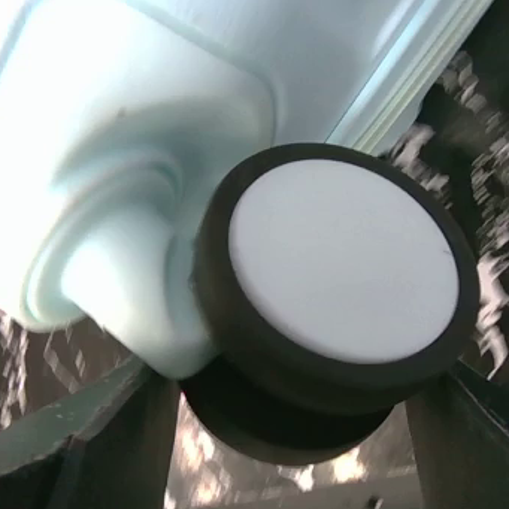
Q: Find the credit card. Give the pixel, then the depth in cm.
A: I don't see any credit card in this image.
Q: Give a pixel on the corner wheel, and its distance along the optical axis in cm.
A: [339, 270], 10.4 cm
